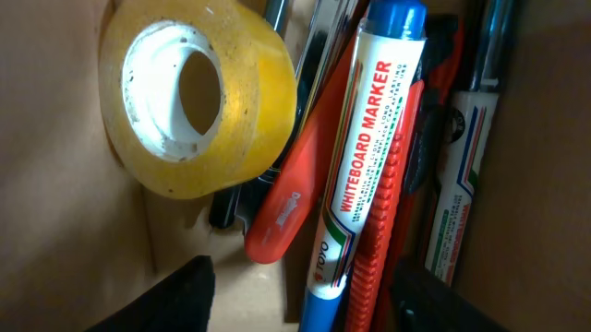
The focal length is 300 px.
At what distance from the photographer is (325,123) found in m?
0.088

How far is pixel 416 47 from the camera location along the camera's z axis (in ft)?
0.235

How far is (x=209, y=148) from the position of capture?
7.7cm

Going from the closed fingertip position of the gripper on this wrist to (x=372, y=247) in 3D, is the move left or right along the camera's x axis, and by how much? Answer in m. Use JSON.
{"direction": "right", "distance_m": 0.026}

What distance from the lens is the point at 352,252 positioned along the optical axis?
9.7 centimetres

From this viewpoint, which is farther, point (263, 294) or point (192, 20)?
point (263, 294)

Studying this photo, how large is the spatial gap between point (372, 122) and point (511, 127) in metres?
0.059

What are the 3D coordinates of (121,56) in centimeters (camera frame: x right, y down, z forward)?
(-4.9, -3.0, 8.2)

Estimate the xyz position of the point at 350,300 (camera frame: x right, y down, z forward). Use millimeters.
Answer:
(20, 50, 112)

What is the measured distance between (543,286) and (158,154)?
0.399ft

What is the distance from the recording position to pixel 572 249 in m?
0.082

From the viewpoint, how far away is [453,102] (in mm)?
107

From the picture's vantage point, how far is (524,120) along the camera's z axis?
9.7cm

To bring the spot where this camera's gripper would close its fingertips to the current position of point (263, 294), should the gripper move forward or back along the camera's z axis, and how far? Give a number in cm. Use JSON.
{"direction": "forward", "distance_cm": 4.2}

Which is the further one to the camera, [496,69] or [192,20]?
[496,69]

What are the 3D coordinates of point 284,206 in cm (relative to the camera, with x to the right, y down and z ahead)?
(-0.4, 1.3, 9.6)

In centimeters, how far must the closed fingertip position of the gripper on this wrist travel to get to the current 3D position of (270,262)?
1.2

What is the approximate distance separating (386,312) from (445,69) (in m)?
0.095

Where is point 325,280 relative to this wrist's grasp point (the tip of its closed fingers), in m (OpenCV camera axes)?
(0.010, 0.005, 0.005)

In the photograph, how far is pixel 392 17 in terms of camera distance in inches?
2.68

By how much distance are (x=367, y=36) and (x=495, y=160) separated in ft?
0.240

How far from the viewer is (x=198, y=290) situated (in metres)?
0.086

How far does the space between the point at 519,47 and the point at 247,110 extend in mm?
93

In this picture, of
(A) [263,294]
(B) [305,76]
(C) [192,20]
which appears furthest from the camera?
(A) [263,294]

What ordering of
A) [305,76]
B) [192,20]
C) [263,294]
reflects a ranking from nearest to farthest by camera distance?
[192,20], [305,76], [263,294]
